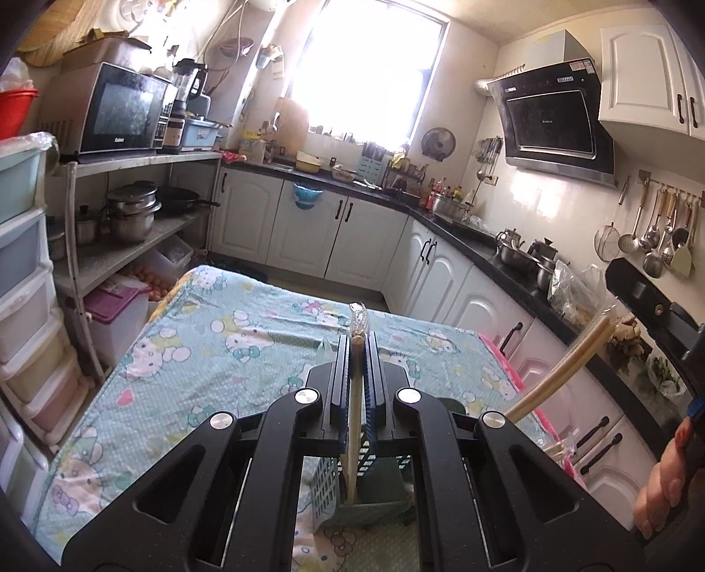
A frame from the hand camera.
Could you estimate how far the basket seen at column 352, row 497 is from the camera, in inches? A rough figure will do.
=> The depth is 6 in.
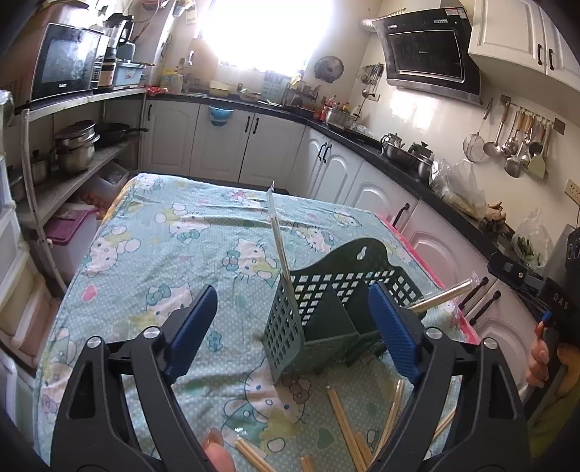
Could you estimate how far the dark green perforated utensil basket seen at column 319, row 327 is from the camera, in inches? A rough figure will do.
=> The depth is 10 in.
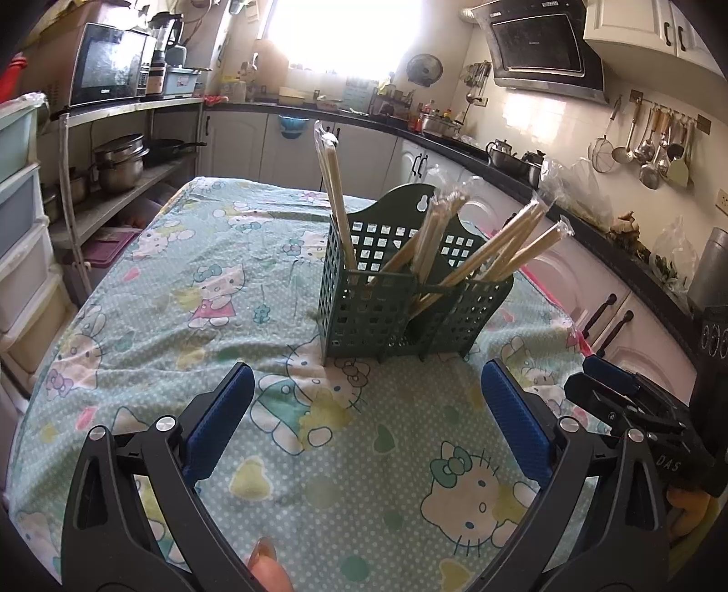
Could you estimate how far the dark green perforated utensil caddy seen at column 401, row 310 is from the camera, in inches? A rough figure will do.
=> The depth is 10 in.
